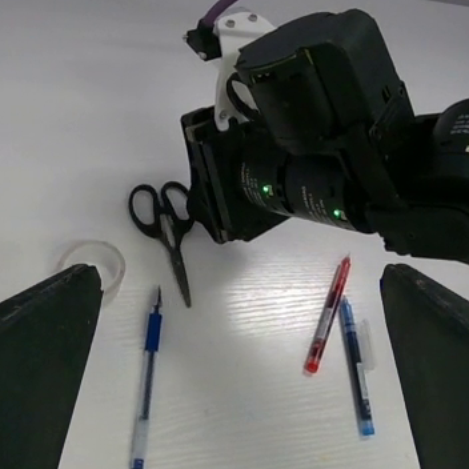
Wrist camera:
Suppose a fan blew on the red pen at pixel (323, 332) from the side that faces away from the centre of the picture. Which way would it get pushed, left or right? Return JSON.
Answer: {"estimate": "left"}
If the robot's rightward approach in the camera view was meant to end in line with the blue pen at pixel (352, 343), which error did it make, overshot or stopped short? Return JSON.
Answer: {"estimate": "stopped short"}
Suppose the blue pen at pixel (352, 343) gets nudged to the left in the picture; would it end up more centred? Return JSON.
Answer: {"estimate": "yes"}
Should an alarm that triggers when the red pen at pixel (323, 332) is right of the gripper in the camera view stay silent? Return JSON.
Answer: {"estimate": "no"}
